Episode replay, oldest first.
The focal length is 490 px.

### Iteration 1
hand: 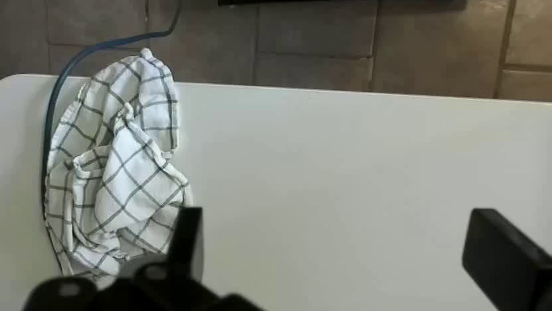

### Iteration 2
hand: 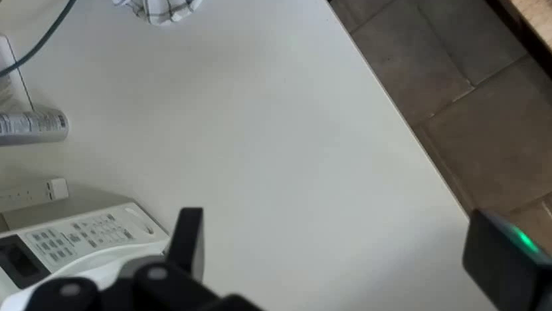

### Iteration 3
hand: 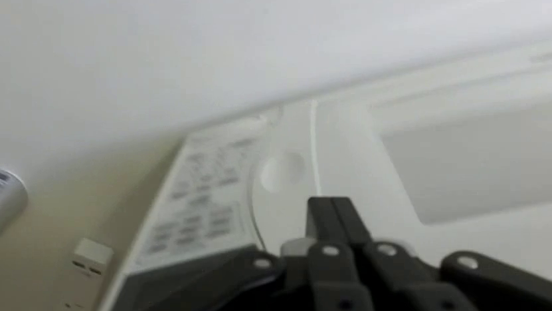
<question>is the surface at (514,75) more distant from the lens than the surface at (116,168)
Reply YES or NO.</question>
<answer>NO</answer>
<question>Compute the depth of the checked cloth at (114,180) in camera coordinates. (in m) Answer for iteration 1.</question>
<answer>0.588 meters</answer>
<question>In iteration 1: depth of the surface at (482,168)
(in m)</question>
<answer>0.594 meters</answer>
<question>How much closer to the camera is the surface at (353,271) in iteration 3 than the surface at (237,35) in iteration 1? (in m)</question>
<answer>1.180 meters</answer>
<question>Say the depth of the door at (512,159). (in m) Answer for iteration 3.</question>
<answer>0.458 meters</answer>
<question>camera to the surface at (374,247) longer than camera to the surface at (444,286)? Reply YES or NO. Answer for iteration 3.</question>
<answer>YES</answer>
